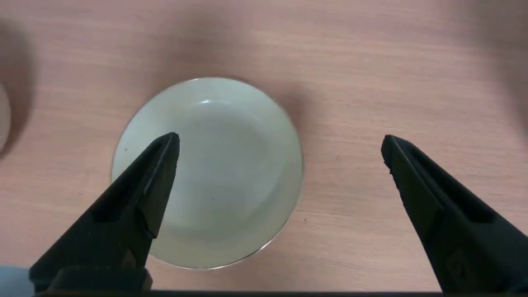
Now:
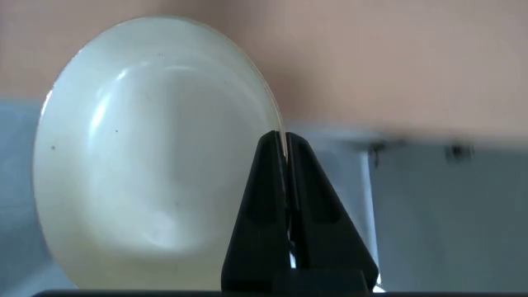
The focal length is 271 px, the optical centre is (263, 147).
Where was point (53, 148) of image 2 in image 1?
moved
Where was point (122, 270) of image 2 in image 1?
out of view
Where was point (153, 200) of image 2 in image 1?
out of view
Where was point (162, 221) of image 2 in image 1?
out of view
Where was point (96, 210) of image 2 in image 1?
out of view
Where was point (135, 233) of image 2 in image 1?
out of view
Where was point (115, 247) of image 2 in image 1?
out of view
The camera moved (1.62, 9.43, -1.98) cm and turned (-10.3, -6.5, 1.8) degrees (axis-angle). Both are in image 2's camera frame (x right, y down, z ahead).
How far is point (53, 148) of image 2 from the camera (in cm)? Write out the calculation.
Match in image 1: it moved, so can't triangulate
Depth by eye ~ 15.5 cm
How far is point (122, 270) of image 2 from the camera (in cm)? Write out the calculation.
Match in image 1: out of view, so can't triangulate
Depth by eye ~ 15.2 cm
